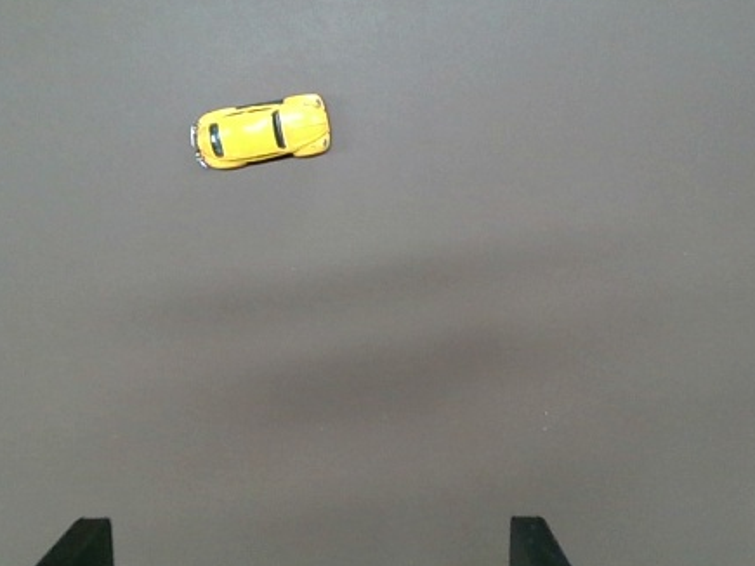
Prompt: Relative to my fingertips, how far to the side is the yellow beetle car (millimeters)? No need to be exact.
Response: 65 left

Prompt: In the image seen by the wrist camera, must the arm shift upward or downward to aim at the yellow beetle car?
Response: up

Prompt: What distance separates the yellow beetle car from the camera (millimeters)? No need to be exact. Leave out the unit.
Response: 518

